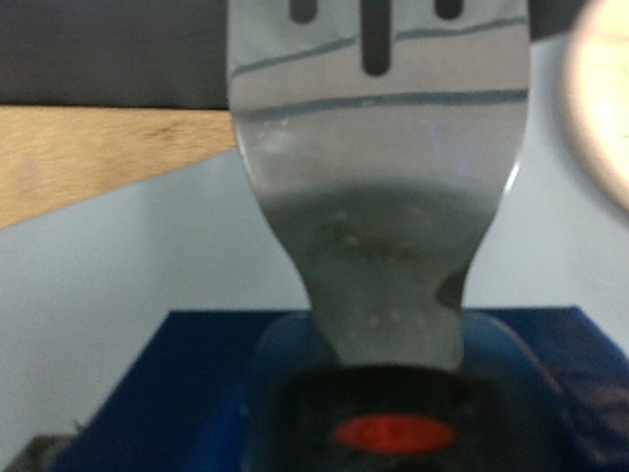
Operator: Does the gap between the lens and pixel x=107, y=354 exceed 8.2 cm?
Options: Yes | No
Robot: Yes
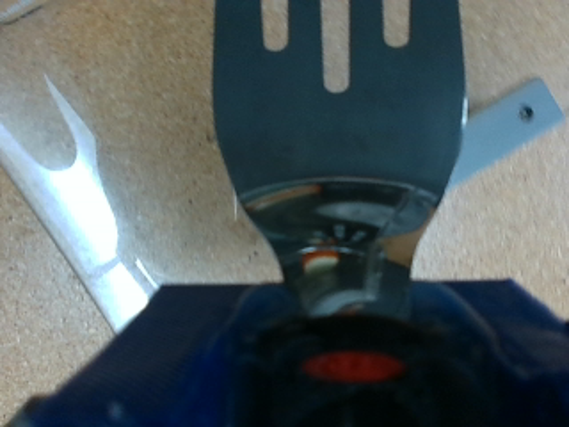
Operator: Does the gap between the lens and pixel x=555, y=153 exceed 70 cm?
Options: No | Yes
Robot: No
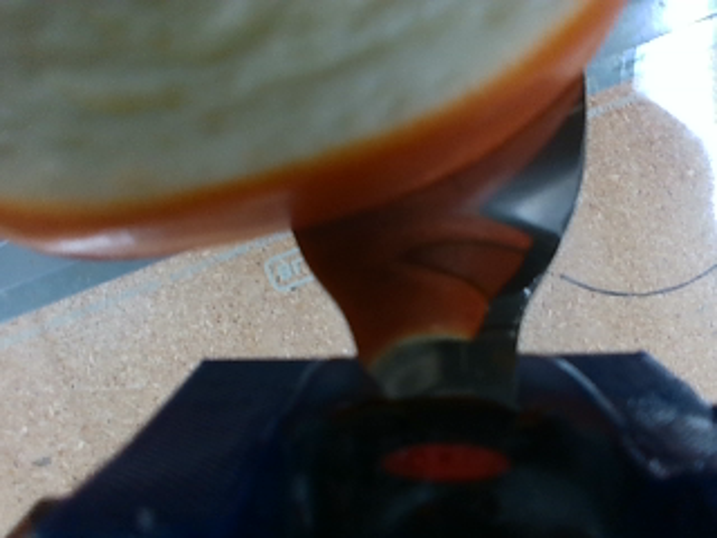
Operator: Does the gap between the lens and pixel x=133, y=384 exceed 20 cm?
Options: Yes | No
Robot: Yes
